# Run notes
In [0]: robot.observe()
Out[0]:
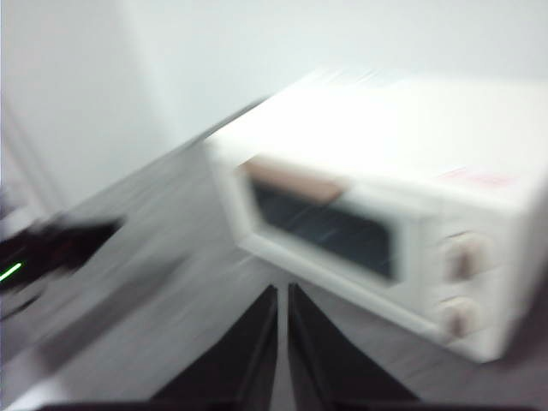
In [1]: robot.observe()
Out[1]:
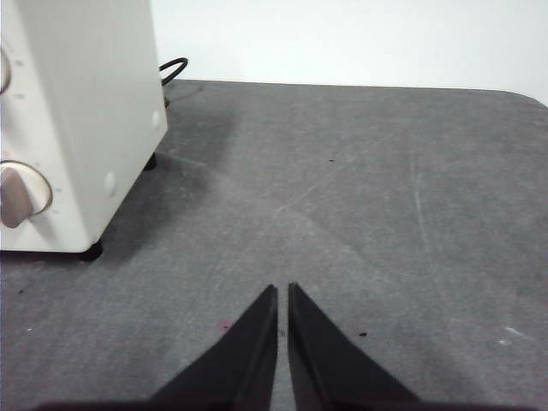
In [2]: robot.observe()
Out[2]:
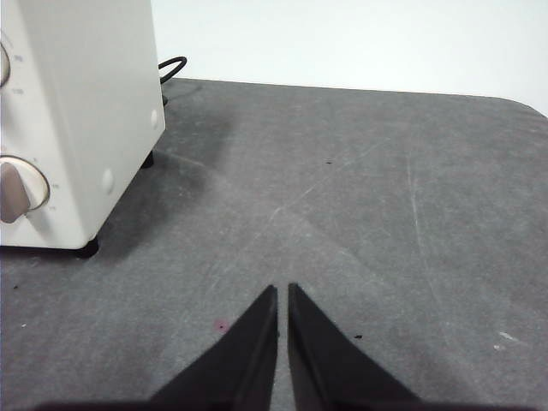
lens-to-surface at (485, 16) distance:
604 millimetres
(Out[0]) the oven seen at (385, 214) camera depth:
346 millimetres
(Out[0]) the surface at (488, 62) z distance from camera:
640 millimetres
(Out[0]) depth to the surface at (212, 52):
1020 millimetres
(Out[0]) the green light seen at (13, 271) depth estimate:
419 millimetres
